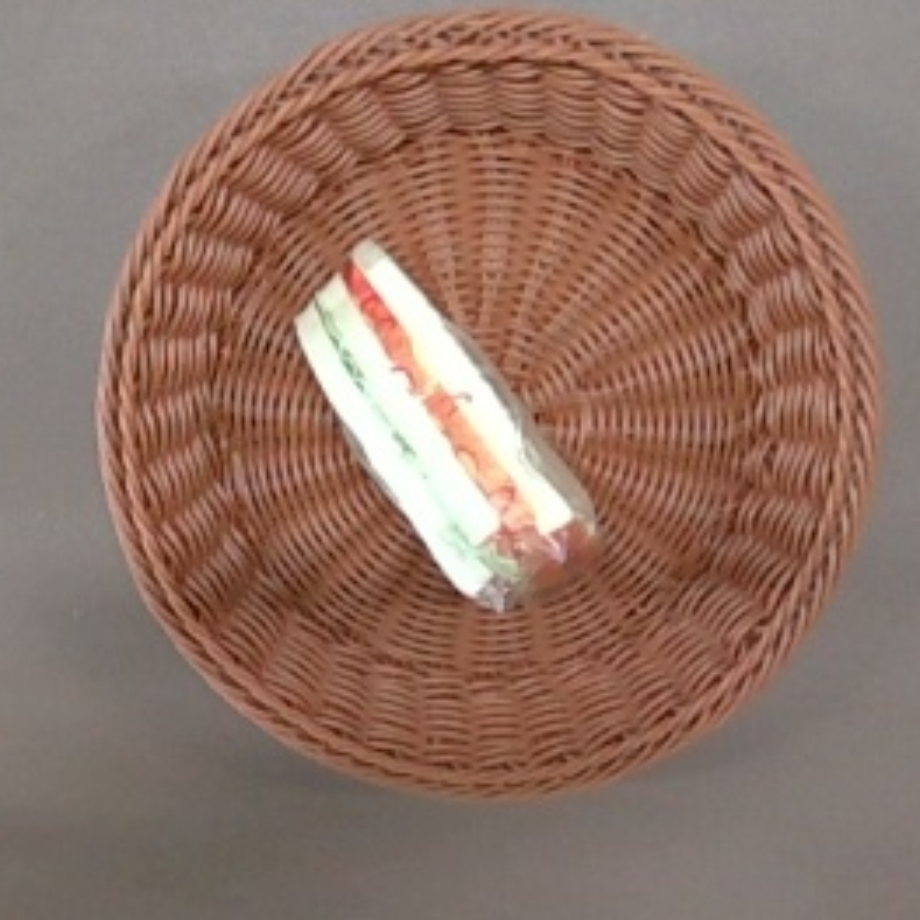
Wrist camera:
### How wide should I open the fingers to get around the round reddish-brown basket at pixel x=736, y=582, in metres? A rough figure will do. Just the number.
0.29

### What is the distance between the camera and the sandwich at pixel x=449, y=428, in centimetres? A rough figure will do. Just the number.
46

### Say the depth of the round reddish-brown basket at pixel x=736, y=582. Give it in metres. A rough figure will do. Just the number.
0.55

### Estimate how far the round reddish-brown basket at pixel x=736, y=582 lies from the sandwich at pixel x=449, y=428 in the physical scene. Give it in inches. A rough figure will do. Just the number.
6

